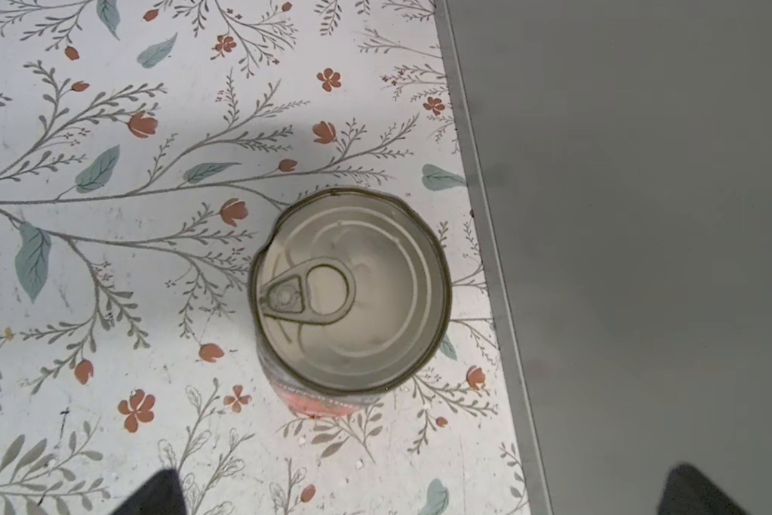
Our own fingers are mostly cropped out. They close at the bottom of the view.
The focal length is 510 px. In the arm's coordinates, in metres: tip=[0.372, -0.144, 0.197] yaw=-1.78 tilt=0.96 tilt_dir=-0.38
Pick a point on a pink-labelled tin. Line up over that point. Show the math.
Pink-labelled tin: at (349, 294)
Going straight down, the gripper lands at: (333, 494)
Offset right in the image ≈ -0.008 m (measured in the arm's xy plane; from this camera angle, the point appears right of the landing spot)
Offset up in the image ≈ 0.061 m
Image right, in the arm's axes = (cos(yaw), sin(yaw)) = (cos(-1.78), sin(-1.78)) = (-0.208, -0.978)
Image up, in the arm's axes = (-sin(yaw), cos(yaw)) = (0.978, -0.208)
Move = offset right · image right + offset up · image up = -0.008 · (-0.208, -0.978) + 0.061 · (0.978, -0.208) = (0.061, -0.005) m
Target = tip + move = (0.372, -0.144) + (0.061, -0.005) = (0.433, -0.149) m
Length of the move = √(0.061² + (-0.005)²) = 0.061 m
Lined up already (within 0.02 m)? 0.061 ≥ 0.02, so no
